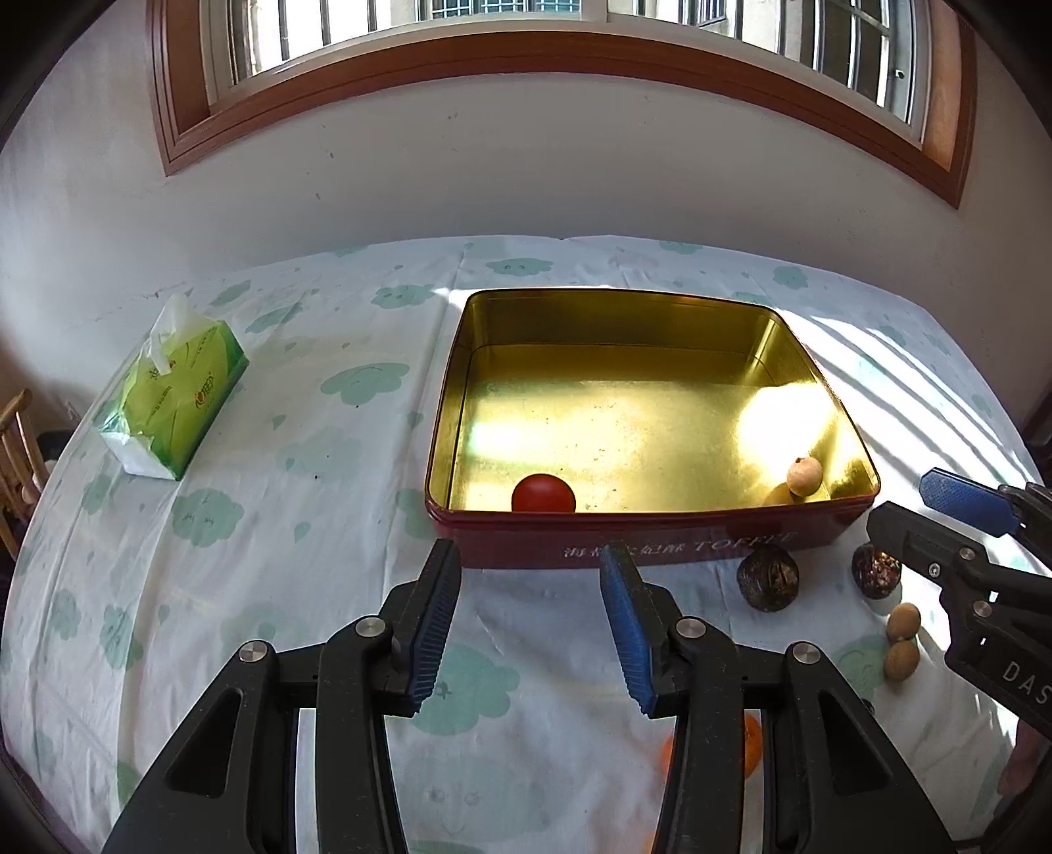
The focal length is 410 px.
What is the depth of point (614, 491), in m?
0.218
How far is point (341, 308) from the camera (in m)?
0.353
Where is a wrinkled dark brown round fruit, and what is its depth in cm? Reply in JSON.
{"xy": [768, 576], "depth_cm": 16.0}
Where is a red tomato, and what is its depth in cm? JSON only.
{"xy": [538, 493], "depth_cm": 18.8}
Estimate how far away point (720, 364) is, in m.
0.289
